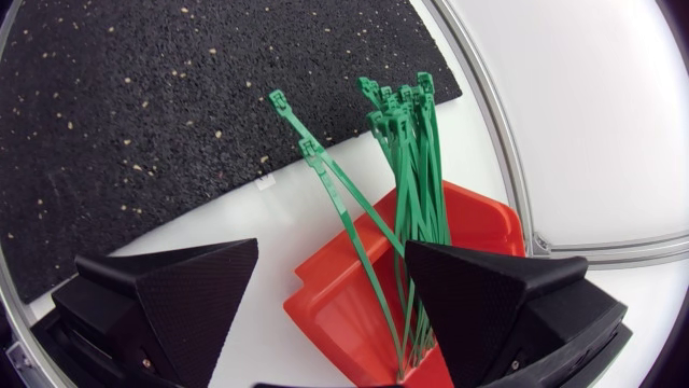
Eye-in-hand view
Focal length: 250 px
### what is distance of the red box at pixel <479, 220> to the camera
About 153 millimeters.

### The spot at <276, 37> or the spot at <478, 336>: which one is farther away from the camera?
The spot at <276, 37>.

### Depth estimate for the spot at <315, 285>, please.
About 124 millimeters.

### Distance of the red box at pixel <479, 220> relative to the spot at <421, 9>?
About 387 millimeters.

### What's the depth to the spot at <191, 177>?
About 144 millimeters.

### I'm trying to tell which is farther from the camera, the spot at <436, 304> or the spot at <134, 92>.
The spot at <134, 92>.

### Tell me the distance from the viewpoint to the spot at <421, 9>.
About 338 millimeters.

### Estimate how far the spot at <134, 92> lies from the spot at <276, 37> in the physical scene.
About 128 millimeters.

